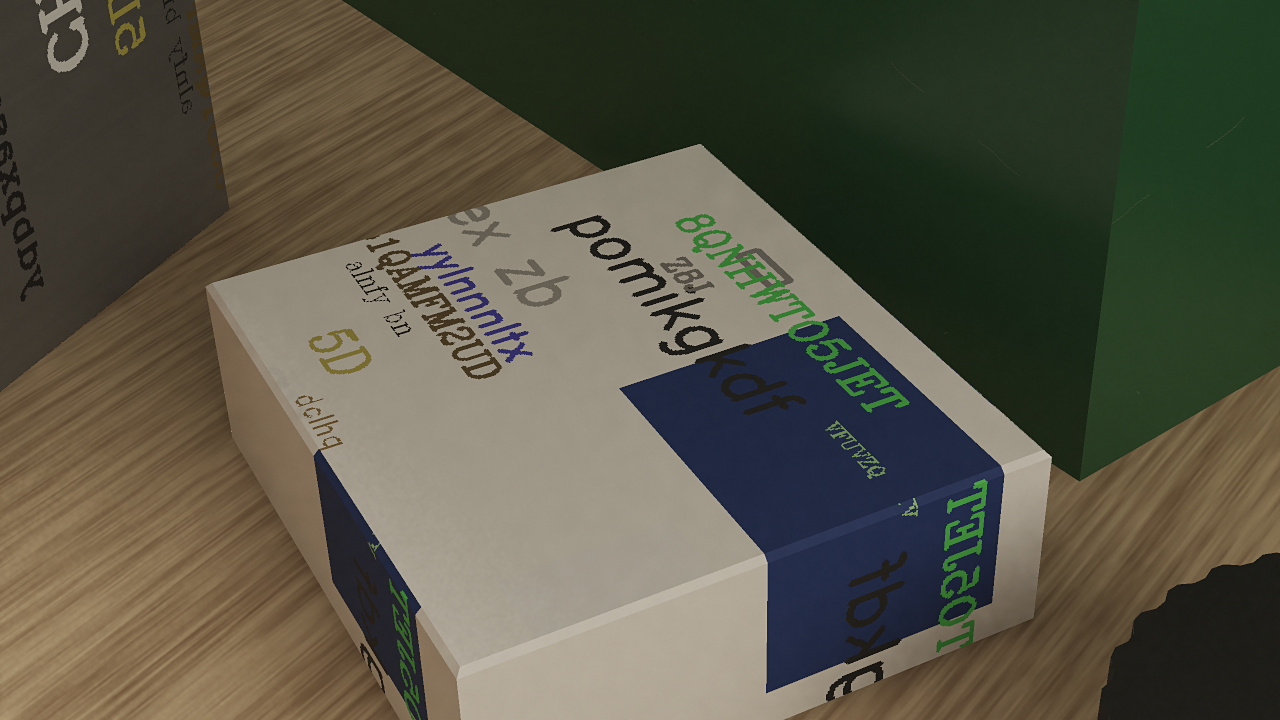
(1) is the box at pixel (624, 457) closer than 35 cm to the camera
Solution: Yes.
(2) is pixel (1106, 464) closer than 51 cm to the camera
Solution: Yes.
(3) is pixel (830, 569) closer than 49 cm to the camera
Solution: Yes.
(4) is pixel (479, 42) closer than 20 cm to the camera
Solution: No.
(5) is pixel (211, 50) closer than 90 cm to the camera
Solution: Yes.
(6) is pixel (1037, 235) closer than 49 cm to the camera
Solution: Yes.
